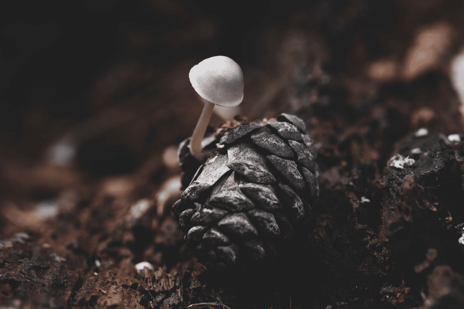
The pine cone at (249, 192) lies at roughly 7cm from the camera.
The mushroom at (214, 91) lies at roughly 8cm from the camera.
The mushroom stem at (201, 130) lies at roughly 9cm from the camera.
Point (449, 233) lies at roughly 8cm from the camera.
Point (167, 208) lies at roughly 11cm from the camera.
Point (231, 179) lies at roughly 8cm from the camera.
From the look of it, point (342, 256) is 8cm from the camera.
Straight-line distance, point (449, 233) to the pine cone at (249, 192): 5cm.
